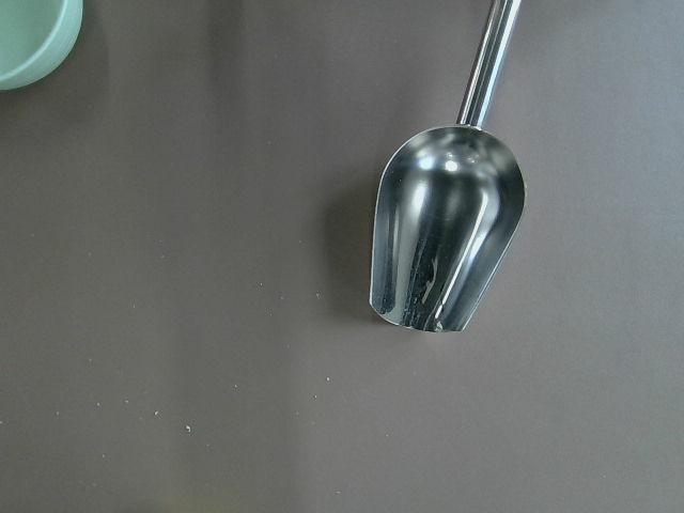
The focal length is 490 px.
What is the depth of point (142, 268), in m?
0.376
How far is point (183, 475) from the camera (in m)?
0.378
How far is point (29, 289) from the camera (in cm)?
37.9
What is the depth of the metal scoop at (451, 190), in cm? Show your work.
Physical size: about 21.0 cm
Endpoints: (424, 330), (485, 25)
Size in pixels = sqrt((485 - 424)^2 + (330 - 25)^2) = 311 px
Distance = focal length * physical size / size in pixels = 490 * 21.0 / 311 = 33.1 cm
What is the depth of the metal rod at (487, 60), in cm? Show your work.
Physical size: about 1.7 cm
Endpoints: (476, 58), (502, 65)
Size in pixels = sqrt((502 - 476)^2 + (65 - 58)^2) = 27 px
Distance = focal length * physical size / size in pixels = 490 * 1.7 / 27 = 30.9 cm
